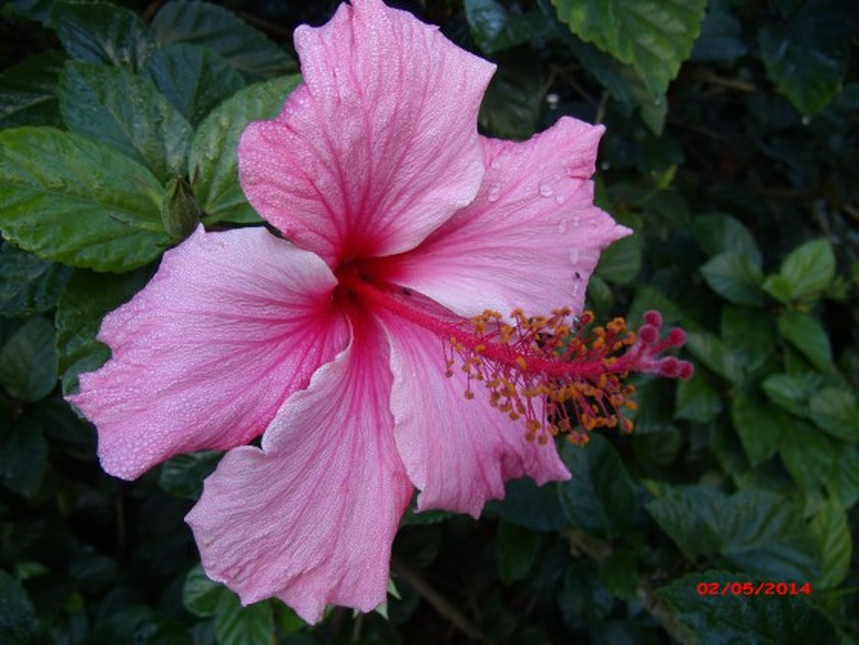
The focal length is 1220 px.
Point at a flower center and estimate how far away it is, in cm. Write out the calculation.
Pixel: (543, 360)
Edge pixels: (341, 283), (691, 375)
Size in pixels = √((691 - 341)² + (375 - 283)²) = 362 px
True size ≈ 7.7 cm
Depth = focal length × true size / size in pixels = 1220 × 7.7 / 362 = 26.0 cm
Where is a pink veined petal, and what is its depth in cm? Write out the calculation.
Pixel: (312, 493)
Edge pixels: (263, 598), (382, 334)
Size in pixels = √((382 - 263)² + (598 - 334)²) = 290 px
True size ≈ 6.0 cm
Depth = focal length × true size / size in pixels = 1220 × 6.0 / 290 = 25.2 cm
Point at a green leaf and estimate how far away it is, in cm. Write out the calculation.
Pixel: (740, 530)
Edge pixels: (649, 502), (818, 555)
Size in pixels = √((818 - 649)² + (555 - 502)²) = 177 px
True size ≈ 5.0 cm
Depth = focal length × true size / size in pixels = 1220 × 5.0 / 177 = 34.5 cm
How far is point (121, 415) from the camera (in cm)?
23.2
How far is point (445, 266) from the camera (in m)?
0.273
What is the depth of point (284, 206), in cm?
24.5
